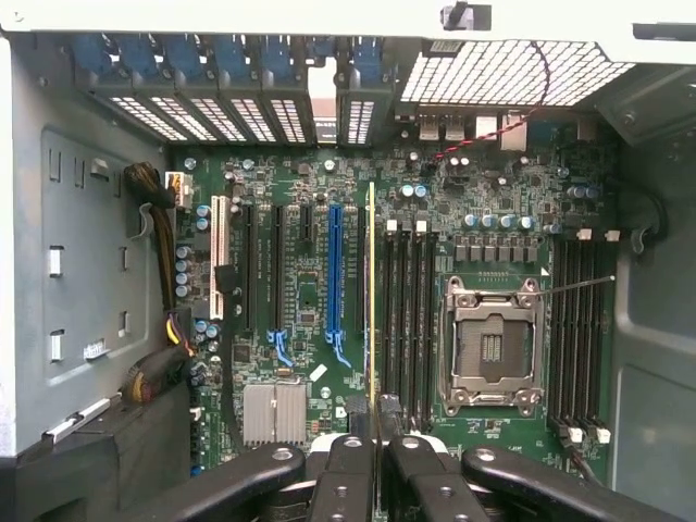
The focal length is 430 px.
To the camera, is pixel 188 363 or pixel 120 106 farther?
pixel 188 363

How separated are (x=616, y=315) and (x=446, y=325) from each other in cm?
12.7

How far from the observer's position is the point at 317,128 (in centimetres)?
26.5

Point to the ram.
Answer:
(372, 306)

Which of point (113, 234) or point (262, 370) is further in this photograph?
point (262, 370)

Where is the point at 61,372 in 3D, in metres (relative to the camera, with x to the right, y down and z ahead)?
(-0.131, 0.049, 0.195)

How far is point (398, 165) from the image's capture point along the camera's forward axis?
0.309 meters

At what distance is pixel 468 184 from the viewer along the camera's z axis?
30.9cm

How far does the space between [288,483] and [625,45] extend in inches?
8.12

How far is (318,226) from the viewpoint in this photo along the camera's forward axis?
310mm

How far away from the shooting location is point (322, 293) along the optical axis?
12.27 inches

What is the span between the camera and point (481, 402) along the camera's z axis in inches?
12.22

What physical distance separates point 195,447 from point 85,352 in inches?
5.24

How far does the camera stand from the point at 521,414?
315mm

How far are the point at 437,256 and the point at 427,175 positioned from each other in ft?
0.192

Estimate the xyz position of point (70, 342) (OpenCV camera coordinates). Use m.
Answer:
(-0.131, 0.036, 0.201)

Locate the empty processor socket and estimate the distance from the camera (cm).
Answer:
(491, 348), 31.1 cm

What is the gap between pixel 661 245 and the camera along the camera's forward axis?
27.8cm

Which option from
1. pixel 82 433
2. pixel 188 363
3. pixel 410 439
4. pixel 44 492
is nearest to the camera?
pixel 410 439
